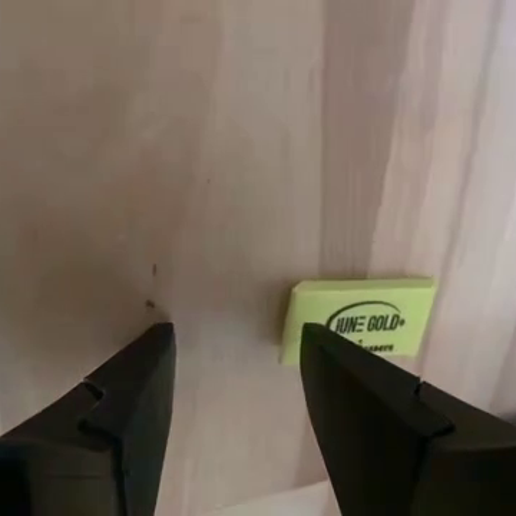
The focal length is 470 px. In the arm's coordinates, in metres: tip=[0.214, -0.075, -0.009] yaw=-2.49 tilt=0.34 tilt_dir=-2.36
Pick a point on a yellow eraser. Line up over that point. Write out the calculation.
Yellow eraser: at (360, 318)
Spot straight below the gripper: (234, 331)
Error right in the image ≈ 0.033 m
Error up in the image ≈ 0.002 m
Image right, in the arm's axes = (cos(yaw), sin(yaw)) = (cos(-2.49), sin(-2.49)) = (-0.795, -0.606)
Image up, in the arm's axes = (-sin(yaw), cos(yaw)) = (0.606, -0.795)
Move = error right · image right + error up · image up = 0.033 · (-0.795, -0.606) + 0.002 · (0.606, -0.795) = (-0.025, -0.022) m
Goal = tip + move = (0.214, -0.075) + (-0.025, -0.022) = (0.189, -0.097) m
Length of the move = √((-0.025)² + (-0.022)²) = 0.033 m
Already lined up (within 0.02 m)? 0.033 ≥ 0.02, so no
